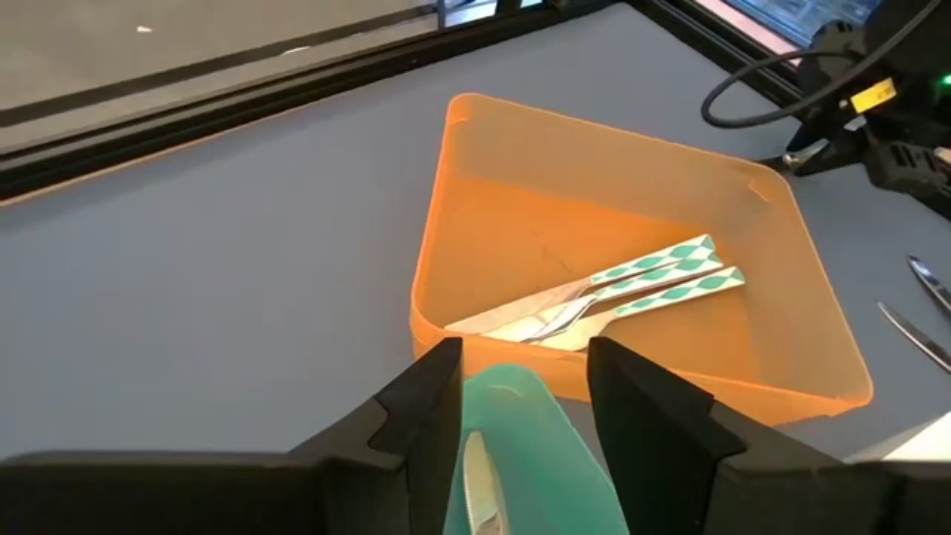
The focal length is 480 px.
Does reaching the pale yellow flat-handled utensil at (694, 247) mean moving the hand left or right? right
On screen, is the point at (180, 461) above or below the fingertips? below
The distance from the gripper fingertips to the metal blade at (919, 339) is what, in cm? 43.9 cm
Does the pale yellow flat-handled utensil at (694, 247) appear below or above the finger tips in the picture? above
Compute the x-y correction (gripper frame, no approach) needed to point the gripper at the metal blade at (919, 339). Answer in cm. 34.1 cm right, then 12.6 cm down
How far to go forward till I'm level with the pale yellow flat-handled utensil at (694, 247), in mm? 260 mm
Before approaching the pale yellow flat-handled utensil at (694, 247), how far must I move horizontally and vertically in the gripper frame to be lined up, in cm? 15.5 cm right, then 5.3 cm down
